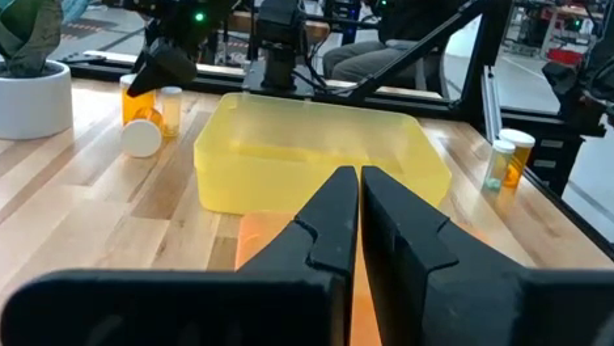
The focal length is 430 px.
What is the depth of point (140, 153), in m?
0.511
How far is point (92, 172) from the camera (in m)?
0.462
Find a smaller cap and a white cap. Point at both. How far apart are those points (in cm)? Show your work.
Smaller cap: pixel (502, 147), depth ≈ 55.4 cm
White cap: pixel (142, 138), depth ≈ 50.9 cm
Offset across the image ≈ 45.2 cm
Depth offset = 55.4 − 50.9 = 4.5 cm
Total distance = √(offset across the image² + depth offset²) = √(45.2² + 4.5²) = 45.4 cm
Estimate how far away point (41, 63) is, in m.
0.505
